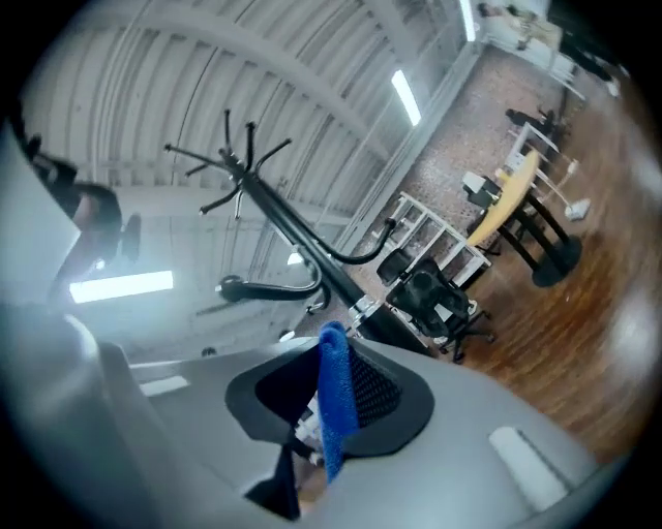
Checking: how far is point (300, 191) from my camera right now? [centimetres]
239.2 centimetres
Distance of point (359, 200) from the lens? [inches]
146.9 inches
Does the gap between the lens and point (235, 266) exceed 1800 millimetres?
yes
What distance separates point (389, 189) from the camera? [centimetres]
321.7 centimetres
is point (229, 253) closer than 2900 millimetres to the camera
yes
